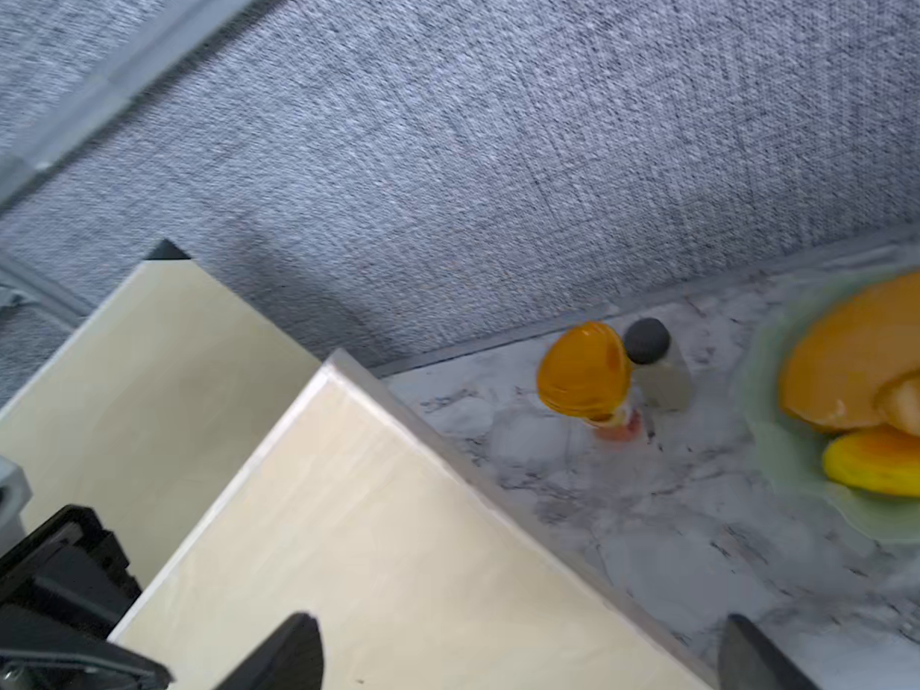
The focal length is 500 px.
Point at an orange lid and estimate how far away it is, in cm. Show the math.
Pixel: (584, 372)
Endpoints: (576, 416), (594, 322)
Apparent size = √((594 − 576)² + (416 − 322)²) = 96 px
True size ≈ 8.9 cm
Distance = focal length × true size ÷ apparent size = 500 × 8.9 ÷ 96 = 46.4 cm
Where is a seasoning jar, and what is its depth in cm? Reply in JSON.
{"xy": [663, 375], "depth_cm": 49.5}
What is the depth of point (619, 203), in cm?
52.7
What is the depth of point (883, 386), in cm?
38.2
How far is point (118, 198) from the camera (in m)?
0.61
